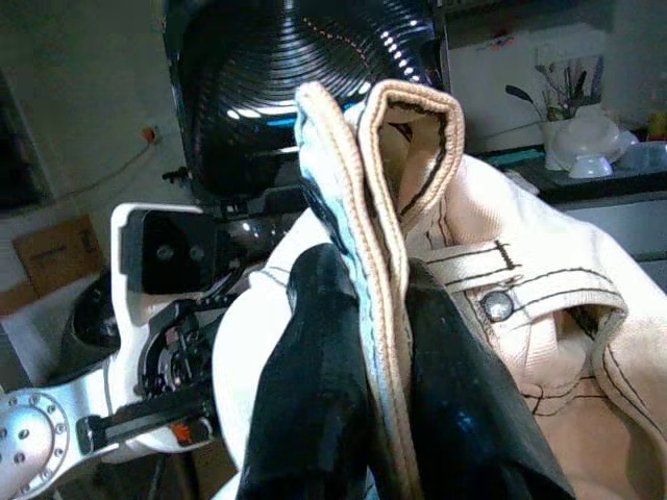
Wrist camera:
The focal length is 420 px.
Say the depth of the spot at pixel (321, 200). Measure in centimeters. It's 7.0 centimeters away.
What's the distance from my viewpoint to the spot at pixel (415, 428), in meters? 0.059 meters.
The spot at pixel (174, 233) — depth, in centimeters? The depth is 21.0 centimeters.
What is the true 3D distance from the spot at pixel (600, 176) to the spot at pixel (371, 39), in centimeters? I'd say 52.7 centimeters.
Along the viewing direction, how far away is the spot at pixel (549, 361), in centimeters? Somewhere near 10.6 centimeters.
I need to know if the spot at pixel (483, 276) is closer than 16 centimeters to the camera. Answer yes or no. Yes
